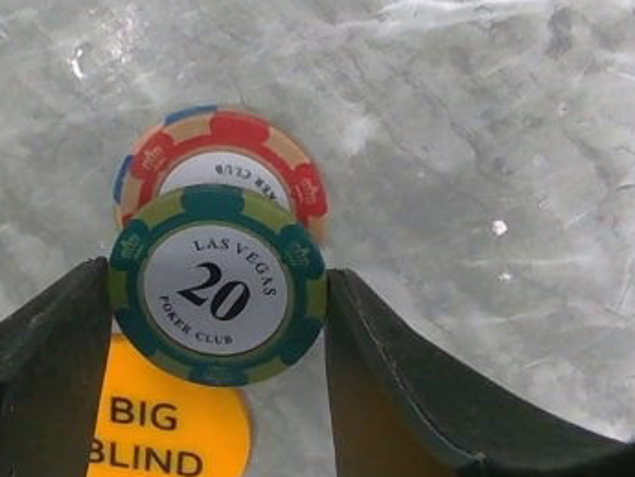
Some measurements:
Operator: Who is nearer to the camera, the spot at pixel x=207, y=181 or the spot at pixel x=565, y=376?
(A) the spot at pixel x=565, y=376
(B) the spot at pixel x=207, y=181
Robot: (B)
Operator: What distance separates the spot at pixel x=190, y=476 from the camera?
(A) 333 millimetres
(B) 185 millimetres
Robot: (B)
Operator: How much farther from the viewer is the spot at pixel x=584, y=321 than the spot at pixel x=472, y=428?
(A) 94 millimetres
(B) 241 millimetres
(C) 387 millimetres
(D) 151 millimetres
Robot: (A)
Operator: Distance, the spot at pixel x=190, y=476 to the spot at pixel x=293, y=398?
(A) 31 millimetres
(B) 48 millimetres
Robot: (A)
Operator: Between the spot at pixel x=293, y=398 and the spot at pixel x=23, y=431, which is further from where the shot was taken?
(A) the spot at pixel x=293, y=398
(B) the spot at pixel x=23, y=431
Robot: (A)
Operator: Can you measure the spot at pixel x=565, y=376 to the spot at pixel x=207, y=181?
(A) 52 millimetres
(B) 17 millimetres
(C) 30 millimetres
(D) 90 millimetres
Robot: (D)
